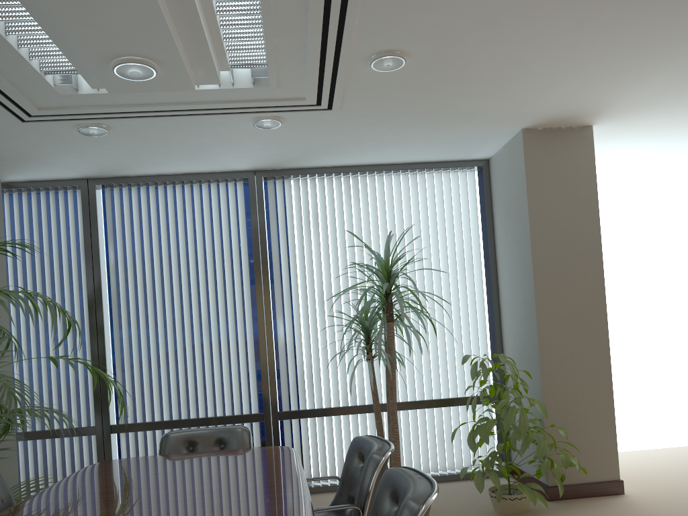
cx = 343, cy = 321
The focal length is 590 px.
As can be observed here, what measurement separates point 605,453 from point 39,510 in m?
4.13

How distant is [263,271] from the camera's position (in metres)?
5.51

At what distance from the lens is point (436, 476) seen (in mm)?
5598

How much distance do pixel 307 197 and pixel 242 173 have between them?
638 millimetres

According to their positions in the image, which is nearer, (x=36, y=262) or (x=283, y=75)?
(x=283, y=75)

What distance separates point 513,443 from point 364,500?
75.0 inches

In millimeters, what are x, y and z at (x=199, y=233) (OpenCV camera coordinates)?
(-1356, -824, 5576)

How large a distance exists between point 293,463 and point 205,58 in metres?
2.24

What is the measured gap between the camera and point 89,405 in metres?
5.51

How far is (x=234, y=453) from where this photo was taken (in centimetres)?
381

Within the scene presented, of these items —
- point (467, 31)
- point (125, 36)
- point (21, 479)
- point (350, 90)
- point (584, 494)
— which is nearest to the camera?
point (125, 36)

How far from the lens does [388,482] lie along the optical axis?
8.52ft

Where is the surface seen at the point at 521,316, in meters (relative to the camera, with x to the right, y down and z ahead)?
(1.54, -0.04, 5.14)

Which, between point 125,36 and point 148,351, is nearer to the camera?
point 125,36

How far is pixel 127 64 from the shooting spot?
284 centimetres

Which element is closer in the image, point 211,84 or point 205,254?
point 211,84

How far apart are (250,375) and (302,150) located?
212 cm

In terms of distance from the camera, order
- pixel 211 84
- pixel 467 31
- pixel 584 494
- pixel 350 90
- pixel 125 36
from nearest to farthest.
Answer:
pixel 125 36, pixel 467 31, pixel 211 84, pixel 350 90, pixel 584 494

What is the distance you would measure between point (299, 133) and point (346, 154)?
74cm

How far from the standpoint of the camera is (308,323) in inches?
221

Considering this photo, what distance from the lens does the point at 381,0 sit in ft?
9.24

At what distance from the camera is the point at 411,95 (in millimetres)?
4005

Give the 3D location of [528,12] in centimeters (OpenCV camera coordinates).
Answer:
(94, -157, 302)
